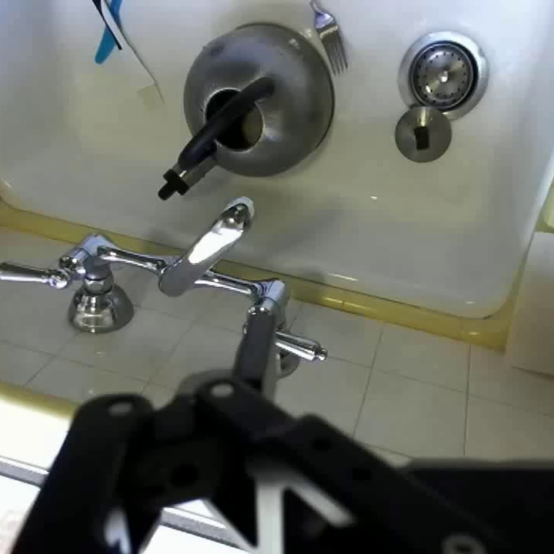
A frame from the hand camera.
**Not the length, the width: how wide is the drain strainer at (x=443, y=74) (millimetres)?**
109 mm wide.

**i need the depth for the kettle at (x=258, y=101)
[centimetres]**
Around 67.4 cm.

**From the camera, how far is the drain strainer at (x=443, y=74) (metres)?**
About 0.718 m from the camera.

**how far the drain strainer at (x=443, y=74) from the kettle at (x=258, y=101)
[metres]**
0.239 m or so.

